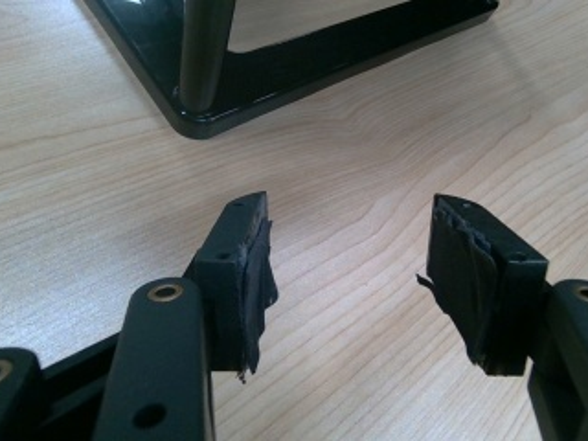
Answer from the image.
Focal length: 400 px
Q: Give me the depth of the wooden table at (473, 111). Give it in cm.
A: 25.0
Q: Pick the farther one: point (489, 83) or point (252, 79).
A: point (489, 83)
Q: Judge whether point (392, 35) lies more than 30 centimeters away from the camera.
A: no
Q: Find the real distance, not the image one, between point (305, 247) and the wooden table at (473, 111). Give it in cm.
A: 15.5
